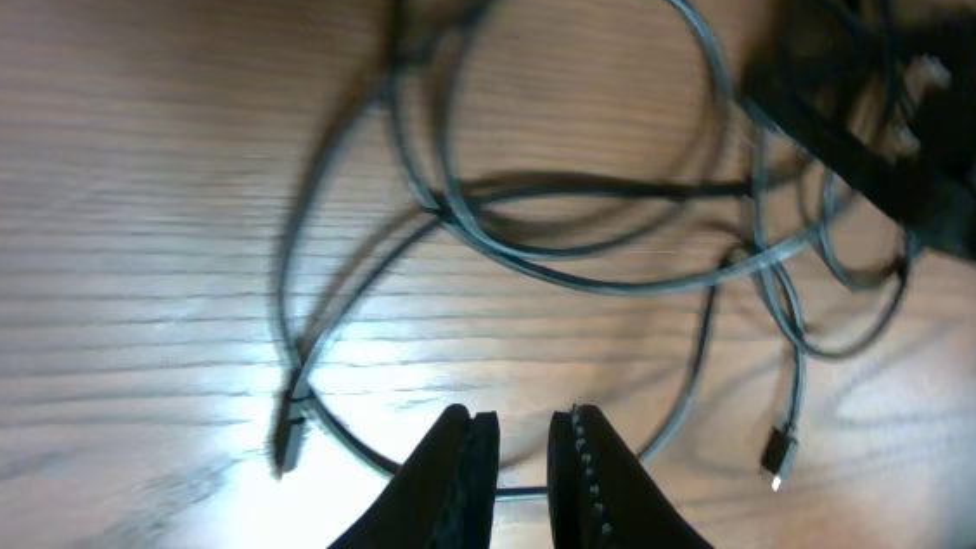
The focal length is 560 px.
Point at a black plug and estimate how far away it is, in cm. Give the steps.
Location: (779, 456)
Endpoints: (771, 474), (790, 428)
Size in the image = √((790 − 771)² + (474 − 428)²) = 50 px
Actual size ≈ 2.6 cm
Distance = focal length × actual size / size in the image = 560 × 2.6 / 50 = 29.1 cm
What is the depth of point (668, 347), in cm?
23.8
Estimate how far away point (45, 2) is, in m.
0.133
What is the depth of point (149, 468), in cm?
16.6
